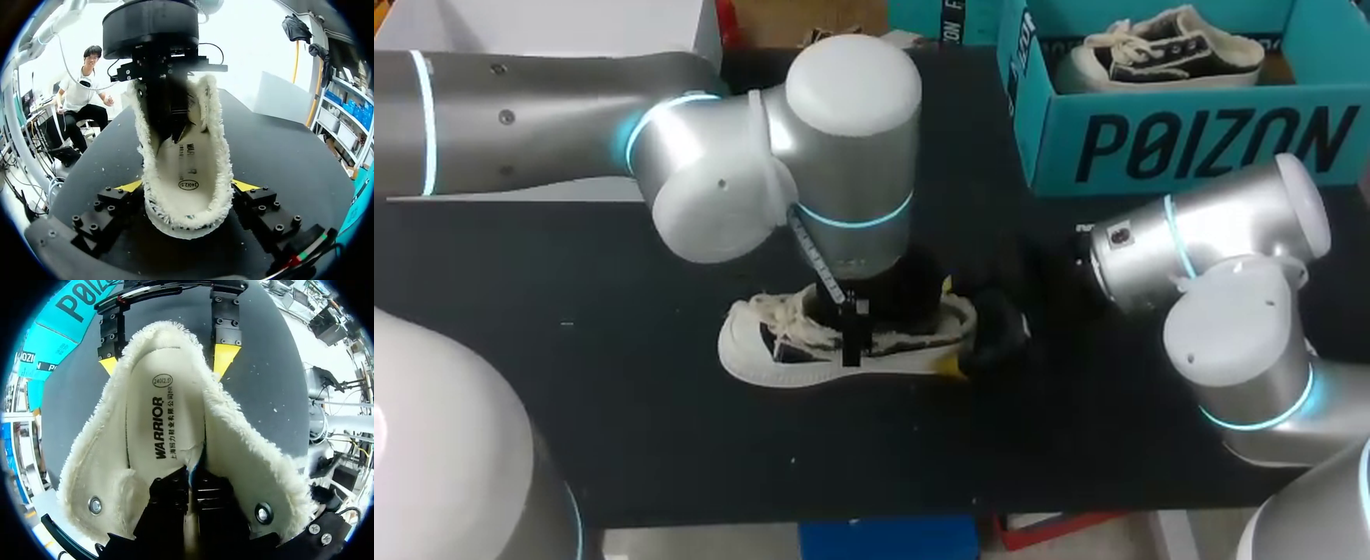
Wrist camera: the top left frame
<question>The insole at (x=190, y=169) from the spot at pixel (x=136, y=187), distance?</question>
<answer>5.6 cm</answer>
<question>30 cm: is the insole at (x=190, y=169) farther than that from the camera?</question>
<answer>no</answer>
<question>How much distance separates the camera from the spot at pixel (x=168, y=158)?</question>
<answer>13.2 cm</answer>
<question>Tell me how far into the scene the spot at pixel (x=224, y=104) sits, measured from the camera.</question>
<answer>38.6 cm</answer>
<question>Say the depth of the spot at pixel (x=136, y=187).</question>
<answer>8.6 cm</answer>
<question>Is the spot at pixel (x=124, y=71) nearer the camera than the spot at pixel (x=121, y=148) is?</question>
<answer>yes</answer>
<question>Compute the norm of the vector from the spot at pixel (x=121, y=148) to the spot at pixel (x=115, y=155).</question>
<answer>1.8 cm</answer>
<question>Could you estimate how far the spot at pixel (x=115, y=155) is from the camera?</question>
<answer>15.6 cm</answer>
